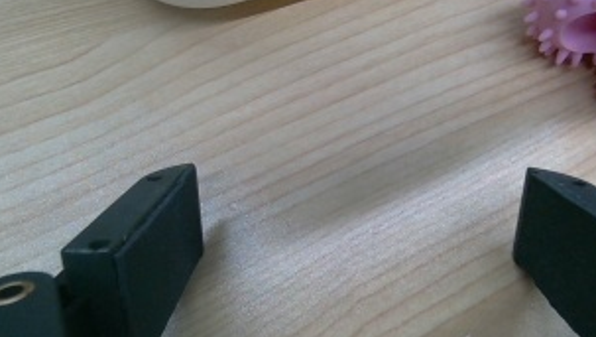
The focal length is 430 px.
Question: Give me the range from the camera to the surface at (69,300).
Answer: 6.4 centimeters.

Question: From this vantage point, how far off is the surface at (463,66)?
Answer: 13.0 centimeters.

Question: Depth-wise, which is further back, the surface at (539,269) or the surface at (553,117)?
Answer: The surface at (553,117).

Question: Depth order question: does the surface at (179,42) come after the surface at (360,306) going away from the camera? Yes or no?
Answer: Yes.

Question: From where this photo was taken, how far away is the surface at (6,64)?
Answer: 13.6 centimeters.

